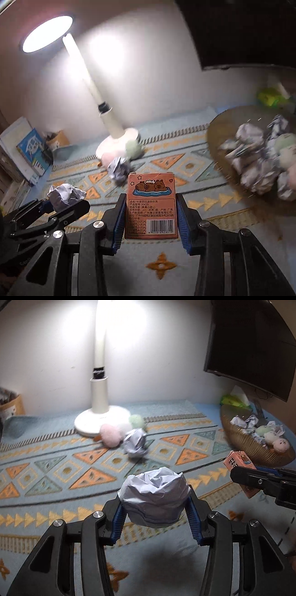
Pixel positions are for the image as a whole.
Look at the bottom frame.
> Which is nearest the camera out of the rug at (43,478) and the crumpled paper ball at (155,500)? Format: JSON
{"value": "crumpled paper ball"}
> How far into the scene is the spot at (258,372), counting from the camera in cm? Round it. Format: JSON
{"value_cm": 40}
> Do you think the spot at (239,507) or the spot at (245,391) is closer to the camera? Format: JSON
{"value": "spot at (239,507)"}
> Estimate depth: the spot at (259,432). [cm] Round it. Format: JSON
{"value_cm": 29}
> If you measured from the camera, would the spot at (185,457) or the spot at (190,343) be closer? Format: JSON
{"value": "spot at (185,457)"}
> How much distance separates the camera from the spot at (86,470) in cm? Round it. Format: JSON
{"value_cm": 23}
